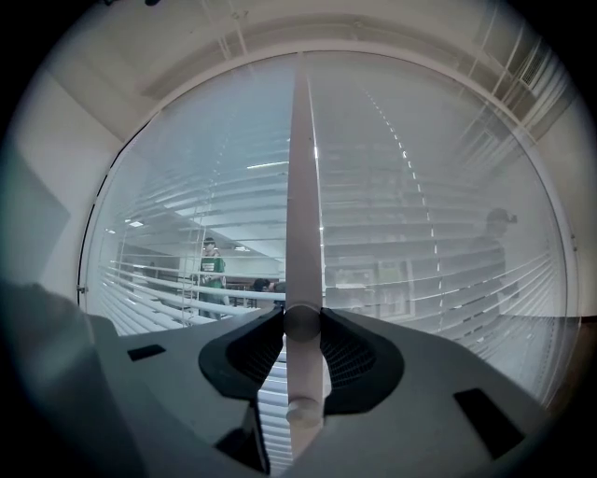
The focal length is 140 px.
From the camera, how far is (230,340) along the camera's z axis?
0.055 m

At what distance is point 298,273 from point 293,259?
0.013 meters

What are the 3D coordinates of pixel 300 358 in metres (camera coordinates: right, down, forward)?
(0.001, 0.109, 0.105)

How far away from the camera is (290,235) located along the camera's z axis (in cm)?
12.6

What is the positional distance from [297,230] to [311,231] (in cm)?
1.3

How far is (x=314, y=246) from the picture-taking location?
0.124 metres

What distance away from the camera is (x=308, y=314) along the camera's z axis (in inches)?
4.27

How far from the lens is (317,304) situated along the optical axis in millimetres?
112

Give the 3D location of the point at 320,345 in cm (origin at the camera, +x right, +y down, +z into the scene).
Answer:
(1.8, 9.5, 10.5)

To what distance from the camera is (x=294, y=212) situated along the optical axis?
127 mm

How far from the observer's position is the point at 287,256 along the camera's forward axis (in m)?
0.124

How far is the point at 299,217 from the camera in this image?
0.126 metres

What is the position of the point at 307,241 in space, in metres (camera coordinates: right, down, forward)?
(0.007, 0.003, 0.124)

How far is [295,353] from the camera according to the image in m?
0.106
